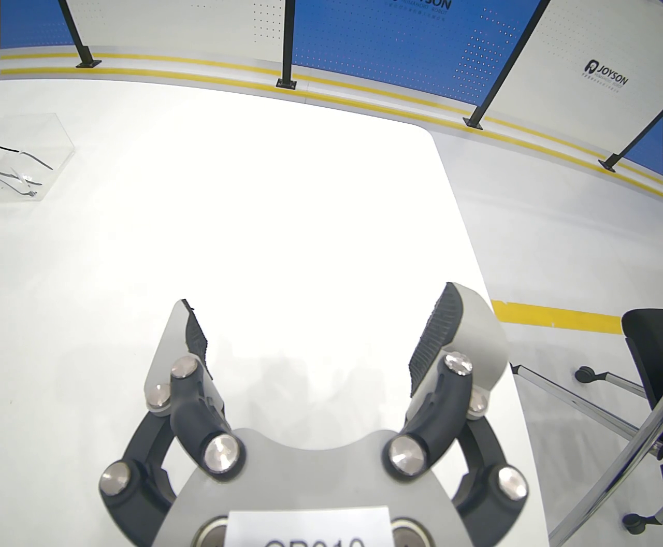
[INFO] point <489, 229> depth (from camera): 53.1 inches
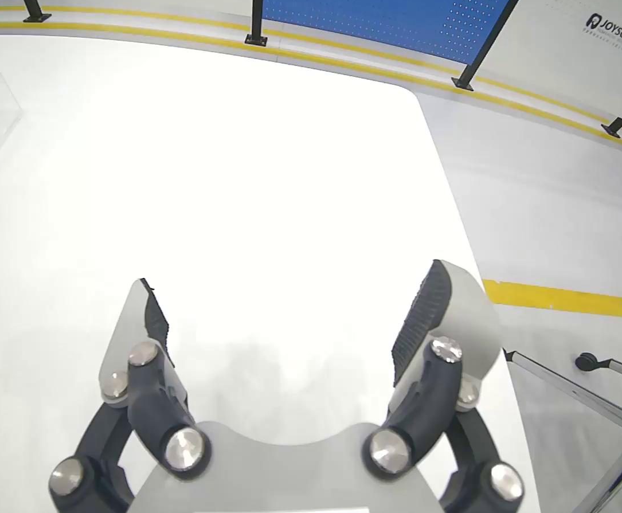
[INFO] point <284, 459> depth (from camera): 2.4 inches
